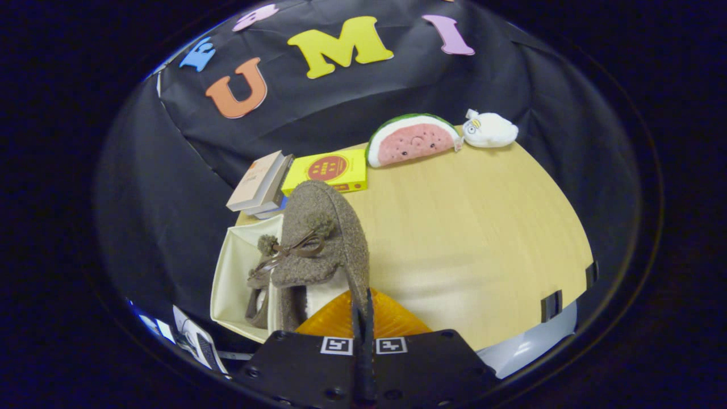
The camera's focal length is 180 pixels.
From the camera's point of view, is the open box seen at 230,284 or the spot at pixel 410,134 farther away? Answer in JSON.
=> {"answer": "spot at pixel 410,134"}
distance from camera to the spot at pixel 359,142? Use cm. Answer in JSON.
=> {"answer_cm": 79.9}
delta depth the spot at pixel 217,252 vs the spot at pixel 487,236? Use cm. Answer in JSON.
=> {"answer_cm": 42.7}
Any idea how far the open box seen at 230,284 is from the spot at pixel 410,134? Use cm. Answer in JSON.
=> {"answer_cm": 65.2}
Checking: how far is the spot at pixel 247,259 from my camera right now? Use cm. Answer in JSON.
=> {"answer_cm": 37.5}
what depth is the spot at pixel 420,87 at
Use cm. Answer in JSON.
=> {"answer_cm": 58.8}
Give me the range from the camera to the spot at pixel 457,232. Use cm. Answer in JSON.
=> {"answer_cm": 36.2}
